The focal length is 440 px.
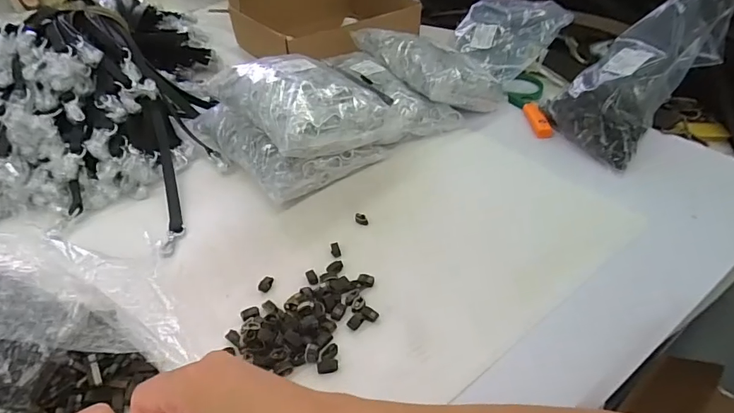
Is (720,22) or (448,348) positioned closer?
(448,348)

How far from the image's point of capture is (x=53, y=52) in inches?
24.06

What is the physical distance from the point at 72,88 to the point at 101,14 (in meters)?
0.208

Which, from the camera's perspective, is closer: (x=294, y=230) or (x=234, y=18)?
(x=294, y=230)

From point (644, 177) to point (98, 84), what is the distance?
2.502 ft

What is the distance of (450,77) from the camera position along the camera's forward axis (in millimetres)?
658

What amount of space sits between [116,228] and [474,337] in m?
0.459

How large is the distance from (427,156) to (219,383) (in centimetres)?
43.4

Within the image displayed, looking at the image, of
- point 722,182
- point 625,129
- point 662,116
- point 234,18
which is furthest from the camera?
point 234,18

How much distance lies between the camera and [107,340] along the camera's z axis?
41.6 centimetres

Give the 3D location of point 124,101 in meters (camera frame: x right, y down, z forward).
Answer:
(-0.353, -0.152, 0.642)

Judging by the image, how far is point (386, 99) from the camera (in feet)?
2.011

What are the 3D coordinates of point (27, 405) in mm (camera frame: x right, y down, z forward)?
(-285, 167, 365)

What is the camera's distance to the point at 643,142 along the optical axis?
62.6cm

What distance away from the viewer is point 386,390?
0.389 metres

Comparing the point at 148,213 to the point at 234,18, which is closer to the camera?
the point at 148,213

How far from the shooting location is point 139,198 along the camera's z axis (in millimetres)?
617

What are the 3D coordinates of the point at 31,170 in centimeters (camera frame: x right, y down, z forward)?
(-45.1, -4.7, 59.1)

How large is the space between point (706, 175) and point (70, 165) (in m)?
0.834

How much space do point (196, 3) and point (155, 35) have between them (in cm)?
53.5

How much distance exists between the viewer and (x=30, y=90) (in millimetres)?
599

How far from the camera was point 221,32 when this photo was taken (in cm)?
108.9

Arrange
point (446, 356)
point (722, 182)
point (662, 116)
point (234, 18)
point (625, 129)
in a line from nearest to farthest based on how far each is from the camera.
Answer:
point (446, 356), point (722, 182), point (625, 129), point (662, 116), point (234, 18)
